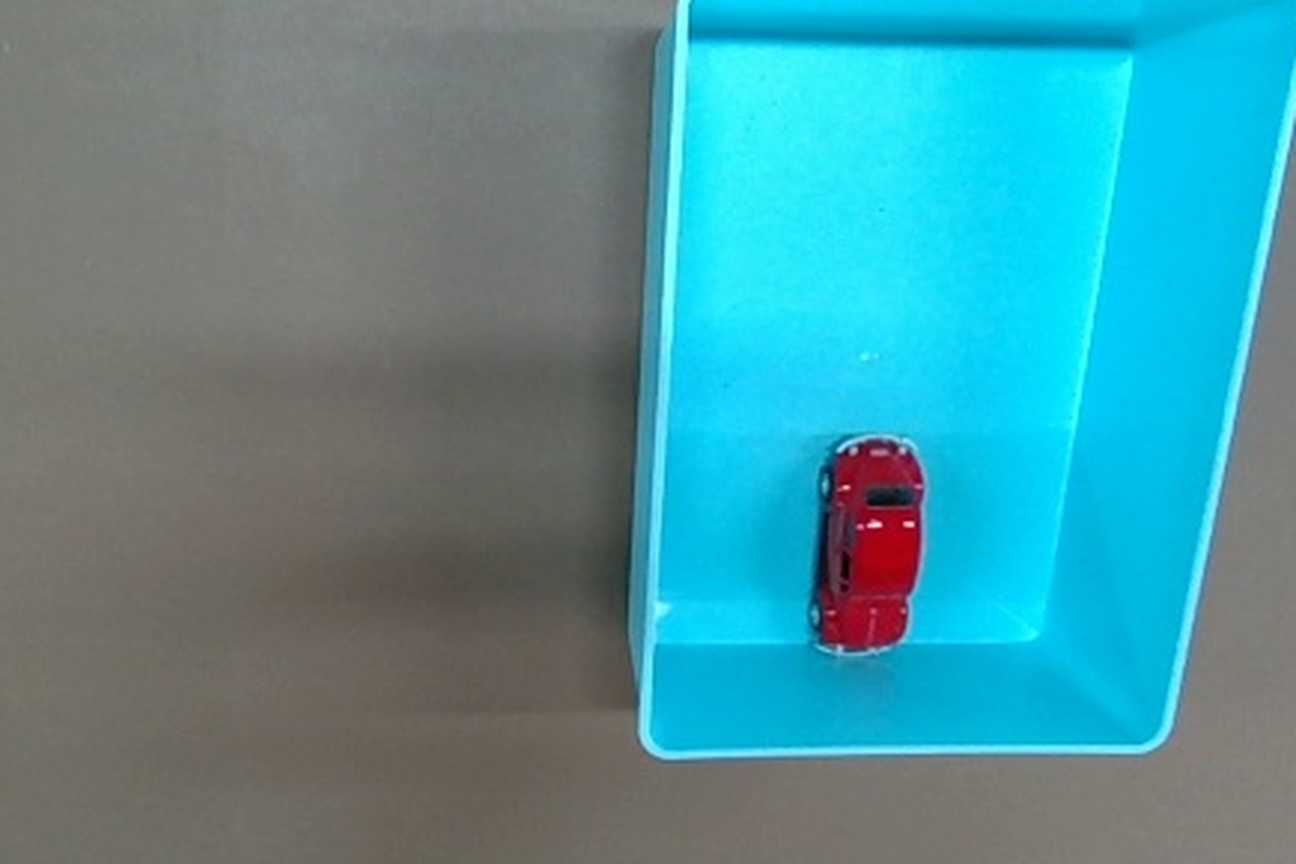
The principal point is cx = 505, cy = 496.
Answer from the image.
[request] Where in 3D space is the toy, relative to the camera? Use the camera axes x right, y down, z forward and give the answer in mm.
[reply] 174, 24, 548
